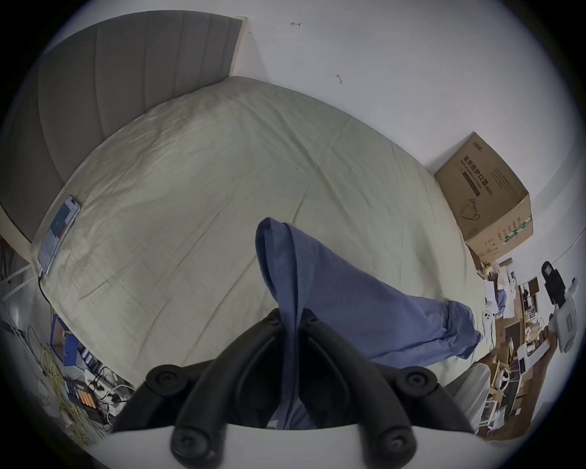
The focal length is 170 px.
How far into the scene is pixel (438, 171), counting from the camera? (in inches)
Roughly 36.4 in from the viewpoint.
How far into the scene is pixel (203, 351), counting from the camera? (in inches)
Roughly 5.9 in from the viewpoint.
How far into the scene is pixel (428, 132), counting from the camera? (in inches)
Roughly 29.5 in from the viewpoint.
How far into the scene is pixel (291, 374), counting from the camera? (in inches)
Roughly 3.1 in from the viewpoint.
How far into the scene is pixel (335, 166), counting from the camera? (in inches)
Roughly 16.2 in from the viewpoint.
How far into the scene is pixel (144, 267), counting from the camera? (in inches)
Roughly 6.5 in from the viewpoint.
